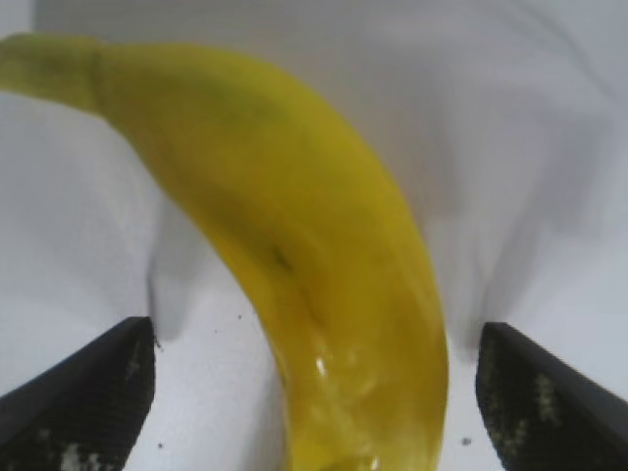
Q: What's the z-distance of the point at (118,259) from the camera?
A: Its depth is about 12 cm.
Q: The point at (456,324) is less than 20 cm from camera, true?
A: yep
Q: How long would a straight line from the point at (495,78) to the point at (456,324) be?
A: My estimate is 6 cm.
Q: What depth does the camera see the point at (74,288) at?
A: Its depth is about 13 cm.
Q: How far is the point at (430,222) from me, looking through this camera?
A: It's about 12 cm away.
